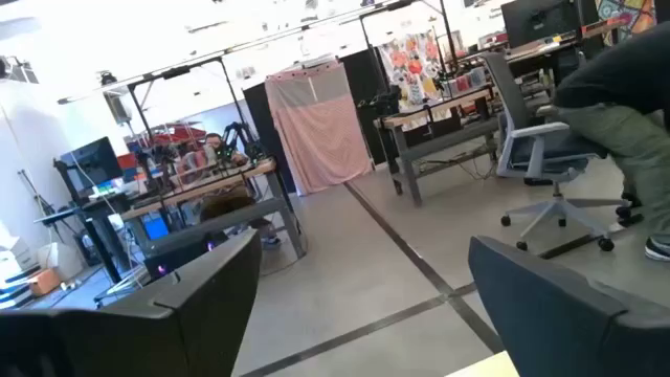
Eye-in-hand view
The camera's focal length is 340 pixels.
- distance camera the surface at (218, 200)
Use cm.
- ~287cm.
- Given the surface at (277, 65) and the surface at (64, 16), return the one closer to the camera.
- The surface at (64, 16).
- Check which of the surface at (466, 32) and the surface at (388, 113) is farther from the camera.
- The surface at (466, 32).
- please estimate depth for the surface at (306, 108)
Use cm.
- ~498cm.
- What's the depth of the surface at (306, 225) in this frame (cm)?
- ~370cm.
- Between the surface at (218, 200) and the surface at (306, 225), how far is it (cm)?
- ~110cm.
